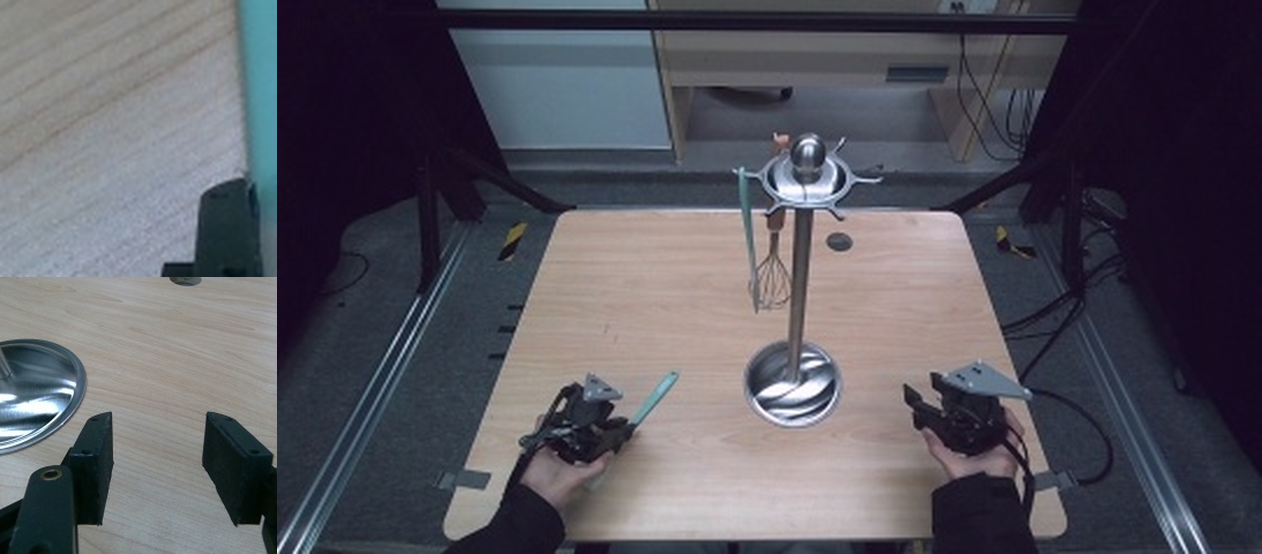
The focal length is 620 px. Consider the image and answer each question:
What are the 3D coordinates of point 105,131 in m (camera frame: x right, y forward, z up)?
(-0.006, 0.125, 0.001)

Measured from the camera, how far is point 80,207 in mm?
120

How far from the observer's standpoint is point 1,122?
129 mm

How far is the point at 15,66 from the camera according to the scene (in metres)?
0.133

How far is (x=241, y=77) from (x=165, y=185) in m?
0.026

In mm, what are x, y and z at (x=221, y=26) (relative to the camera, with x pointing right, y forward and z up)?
(18, 130, 23)

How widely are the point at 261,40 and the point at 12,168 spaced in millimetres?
54

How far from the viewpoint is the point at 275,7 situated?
11.7 cm

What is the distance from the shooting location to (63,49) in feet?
0.434

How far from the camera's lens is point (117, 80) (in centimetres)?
12.9

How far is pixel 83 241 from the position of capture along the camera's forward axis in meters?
0.118

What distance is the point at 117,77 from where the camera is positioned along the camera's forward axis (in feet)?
0.423

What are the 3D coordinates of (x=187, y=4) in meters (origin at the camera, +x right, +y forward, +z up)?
(0.011, 0.133, 0.028)

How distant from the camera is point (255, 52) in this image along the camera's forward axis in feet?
0.382
